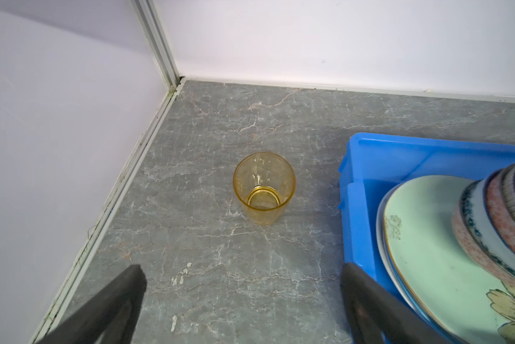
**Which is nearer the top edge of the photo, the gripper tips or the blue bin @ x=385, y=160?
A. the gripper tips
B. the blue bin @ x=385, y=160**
B.

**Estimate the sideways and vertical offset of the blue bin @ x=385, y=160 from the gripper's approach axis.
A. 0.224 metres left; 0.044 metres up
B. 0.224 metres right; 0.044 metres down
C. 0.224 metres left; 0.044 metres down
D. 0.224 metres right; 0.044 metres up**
B.

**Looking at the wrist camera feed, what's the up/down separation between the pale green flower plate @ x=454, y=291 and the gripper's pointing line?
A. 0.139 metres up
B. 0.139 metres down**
B.

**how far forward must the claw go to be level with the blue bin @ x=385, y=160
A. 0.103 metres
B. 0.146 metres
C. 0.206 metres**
C.

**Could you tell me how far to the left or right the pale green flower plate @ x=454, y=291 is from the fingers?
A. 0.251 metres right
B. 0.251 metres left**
A.

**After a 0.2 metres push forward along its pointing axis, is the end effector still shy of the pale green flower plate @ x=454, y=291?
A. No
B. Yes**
A.

